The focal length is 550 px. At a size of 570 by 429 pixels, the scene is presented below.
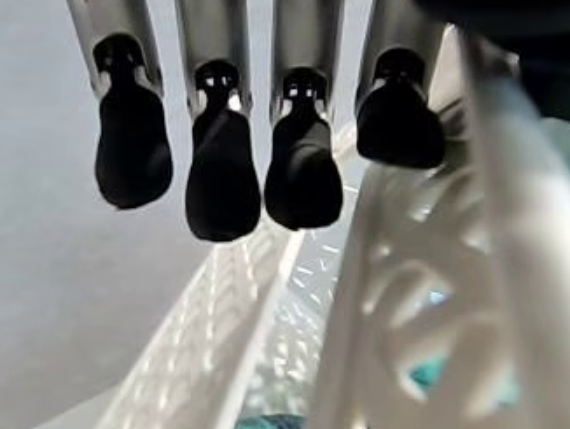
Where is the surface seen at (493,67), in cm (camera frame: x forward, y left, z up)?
(10.1, -3.9, 2.8)

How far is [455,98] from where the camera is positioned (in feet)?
0.41

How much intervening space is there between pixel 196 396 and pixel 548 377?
10.5 centimetres

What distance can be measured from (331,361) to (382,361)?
0.041ft

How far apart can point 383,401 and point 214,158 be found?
58mm

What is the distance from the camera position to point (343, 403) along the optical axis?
0.11 m

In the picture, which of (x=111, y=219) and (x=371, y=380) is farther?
(x=111, y=219)

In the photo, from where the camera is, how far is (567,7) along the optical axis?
77 mm

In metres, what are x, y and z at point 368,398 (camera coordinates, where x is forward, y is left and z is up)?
(0.106, -0.016, -0.035)

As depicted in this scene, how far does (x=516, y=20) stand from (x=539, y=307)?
4.3 centimetres

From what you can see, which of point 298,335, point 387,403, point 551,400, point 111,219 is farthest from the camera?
point 111,219

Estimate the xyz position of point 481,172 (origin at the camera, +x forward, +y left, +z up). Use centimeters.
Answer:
(9.0, -3.2, 0.7)

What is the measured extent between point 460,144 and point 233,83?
5.6 cm

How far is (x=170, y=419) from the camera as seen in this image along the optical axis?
15.7 centimetres

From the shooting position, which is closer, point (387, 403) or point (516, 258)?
point (516, 258)

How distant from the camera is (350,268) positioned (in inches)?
4.81

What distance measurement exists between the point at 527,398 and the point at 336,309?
57 millimetres

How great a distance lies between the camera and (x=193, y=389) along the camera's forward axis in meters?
0.15

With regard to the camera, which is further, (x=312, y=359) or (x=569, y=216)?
(x=312, y=359)

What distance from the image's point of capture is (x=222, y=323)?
0.17 meters

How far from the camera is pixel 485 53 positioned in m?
0.10

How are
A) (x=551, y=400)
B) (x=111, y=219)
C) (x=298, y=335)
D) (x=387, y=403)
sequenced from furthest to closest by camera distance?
(x=111, y=219) > (x=298, y=335) > (x=387, y=403) > (x=551, y=400)

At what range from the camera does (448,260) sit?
0.352ft
